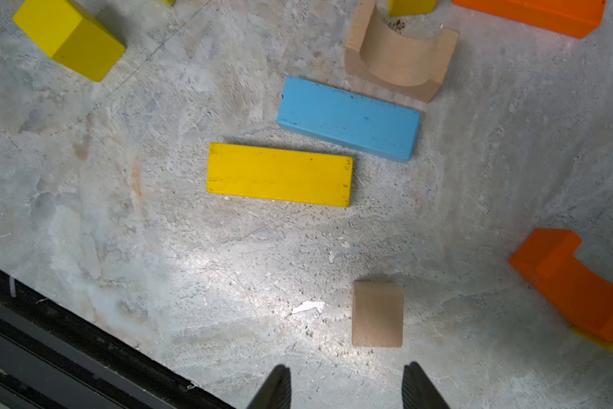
To centre the orange arch block at column 574, row 283 in a zoomed-in view, which direction should the image itself be dragged, left or right?
Left.
Measuring distance in pixels from the image's bottom edge, which of the light-blue bar at column 349, row 118 or the orange arch block at column 574, row 283 is closer?
The orange arch block.
If the image were flipped top-to-bottom, would the orange arch block at column 574, row 283 lie to the left or right of the light-blue bar at column 349, row 118?
Right.
If a horizontal line swept down the image from its top edge, which would it touch first, the orange arch block at column 574, row 283 or the light-blue bar at column 349, row 118?
The light-blue bar.
